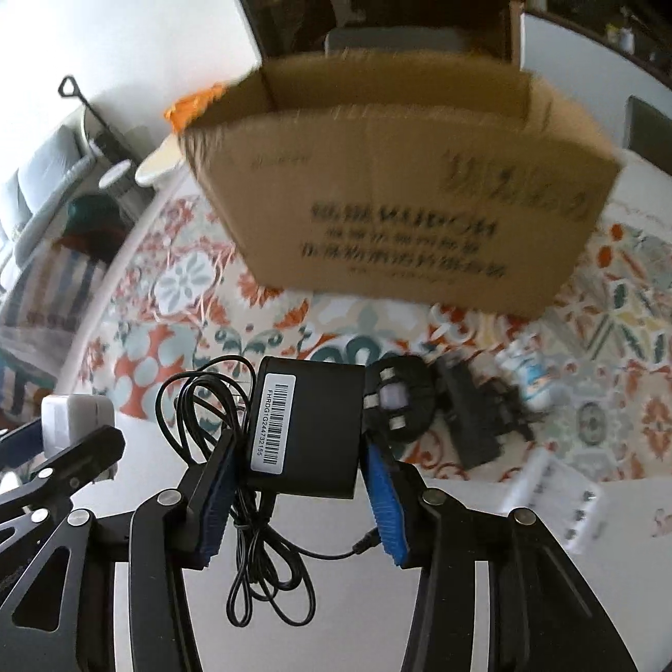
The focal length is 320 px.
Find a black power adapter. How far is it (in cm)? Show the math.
Pixel: (306, 407)
Edge pixels: (298, 494), (311, 361)
Apparent span = sqrt((311 - 298)^2 + (494 - 361)^2) = 134 px
Real span: about 4.9 cm
Distance from the camera = focal length * real span / apparent span = 320 * 4.9 / 134 = 11.7 cm
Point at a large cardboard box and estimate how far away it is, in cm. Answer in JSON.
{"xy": [418, 176], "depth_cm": 12.5}
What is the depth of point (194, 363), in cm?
25.4
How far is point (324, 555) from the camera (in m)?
0.170
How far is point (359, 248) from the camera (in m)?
0.187
